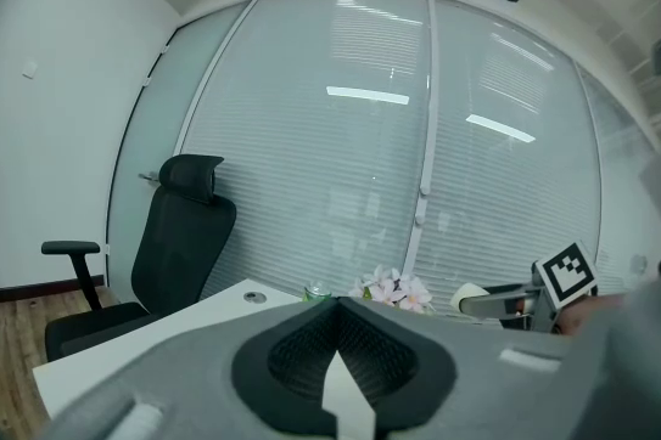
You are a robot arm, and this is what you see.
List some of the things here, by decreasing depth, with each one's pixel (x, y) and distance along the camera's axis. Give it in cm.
1. pink flower: [376, 278], 38.8 cm
2. pink flower: [385, 293], 32.4 cm
3. pink flower: [418, 297], 31.7 cm

